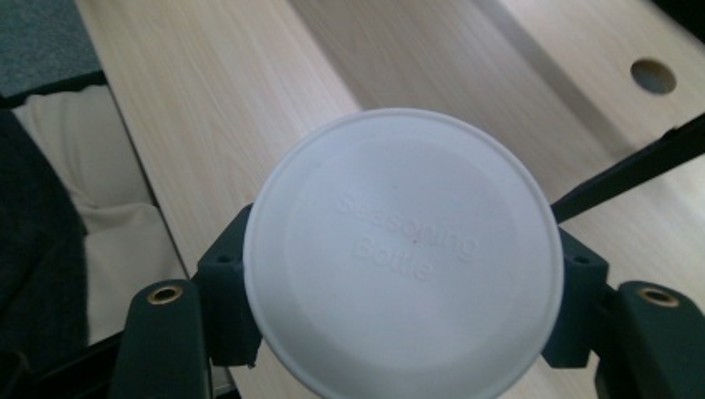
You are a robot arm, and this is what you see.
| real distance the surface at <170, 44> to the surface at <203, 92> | 8.3 cm |
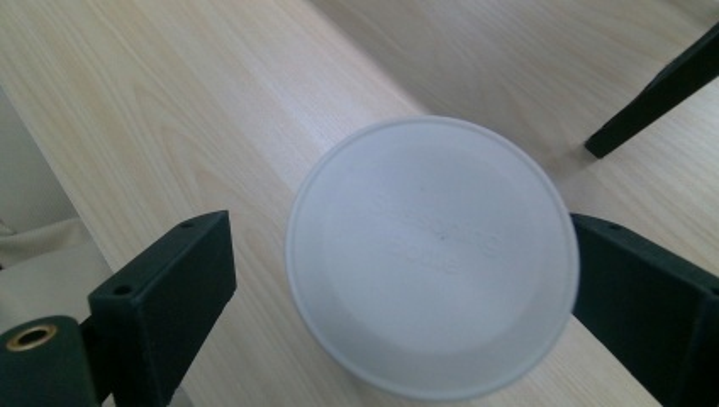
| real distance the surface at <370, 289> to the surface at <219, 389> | 19.7 cm |
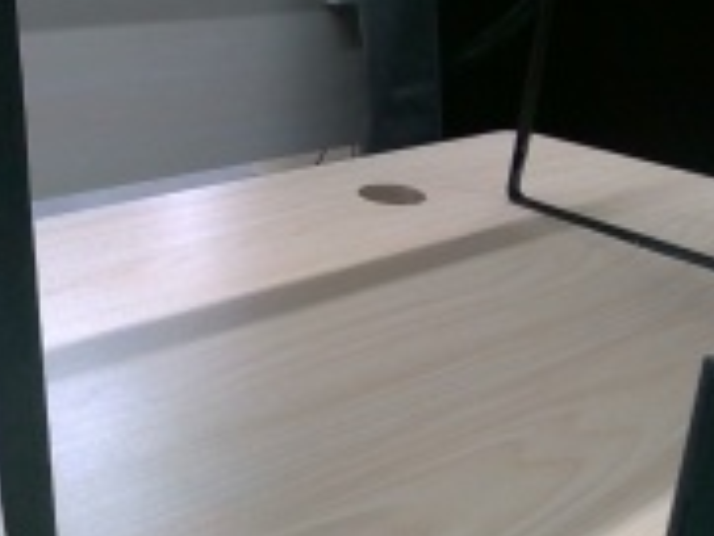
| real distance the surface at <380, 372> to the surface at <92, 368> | 10.6 cm |
